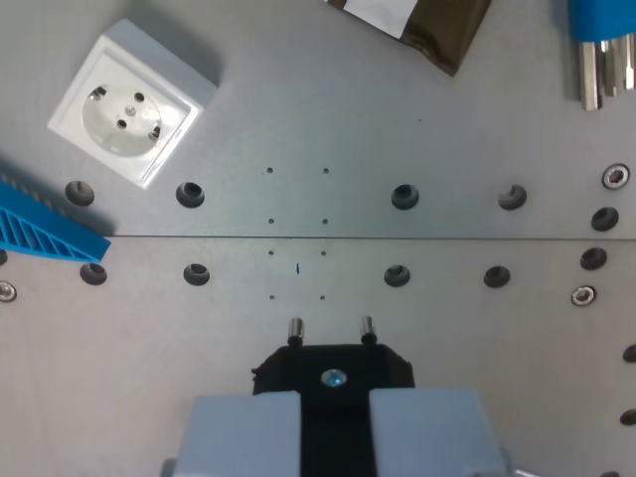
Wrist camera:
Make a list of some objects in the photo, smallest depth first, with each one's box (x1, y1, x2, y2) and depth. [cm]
1. brown foil packet: [327, 0, 491, 77]; 32.6 cm
2. white power socket: [48, 20, 217, 188]; 33.0 cm
3. blue plastic part: [0, 182, 110, 262]; 36.9 cm

